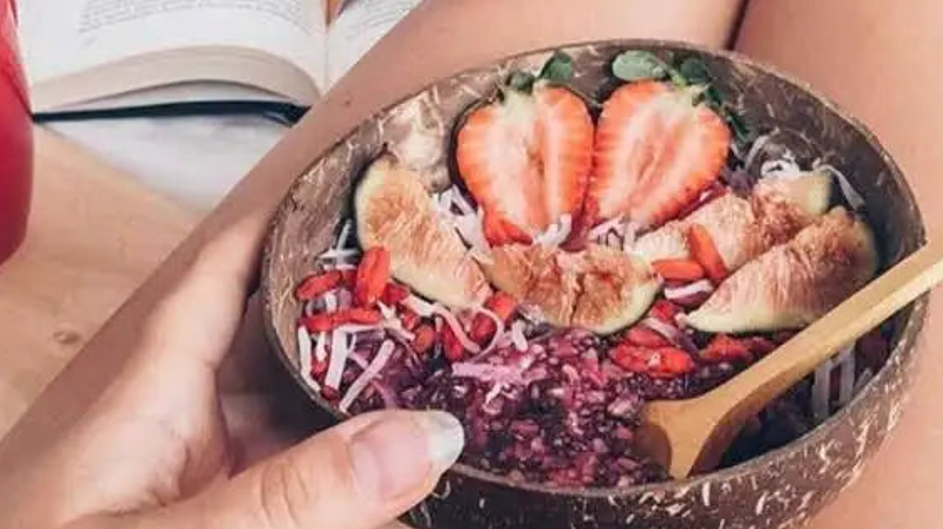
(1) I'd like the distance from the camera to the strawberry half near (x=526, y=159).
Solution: ~531 mm
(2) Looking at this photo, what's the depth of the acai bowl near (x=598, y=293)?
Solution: ~508 mm
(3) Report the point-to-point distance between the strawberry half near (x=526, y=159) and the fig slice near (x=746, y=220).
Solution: ~49 mm
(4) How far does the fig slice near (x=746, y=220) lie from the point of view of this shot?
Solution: ~516 mm
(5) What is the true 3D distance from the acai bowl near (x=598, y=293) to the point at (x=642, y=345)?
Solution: ~15 mm
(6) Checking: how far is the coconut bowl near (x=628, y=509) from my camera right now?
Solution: ~455 mm
